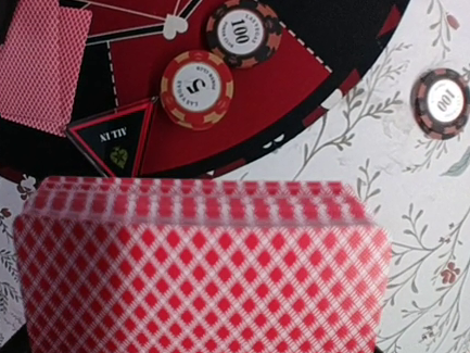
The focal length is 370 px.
<question>How broad is the chip @ (198, 80)? (Unit: m)</question>
<answer>0.039</answer>
<question>How much distance separates the camera from the chip @ (198, 80)? (Unit: m)</question>
<answer>0.199</answer>
